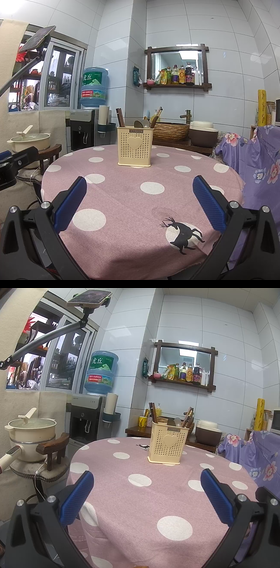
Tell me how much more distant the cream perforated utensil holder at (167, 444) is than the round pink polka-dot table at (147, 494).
Approximately 19.9cm.

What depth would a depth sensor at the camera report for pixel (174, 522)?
That's 20.4cm.

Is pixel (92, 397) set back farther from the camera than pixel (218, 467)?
Yes.

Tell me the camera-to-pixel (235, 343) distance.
About 108.6cm from the camera.

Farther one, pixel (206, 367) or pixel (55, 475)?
Pixel (206, 367) is more distant.

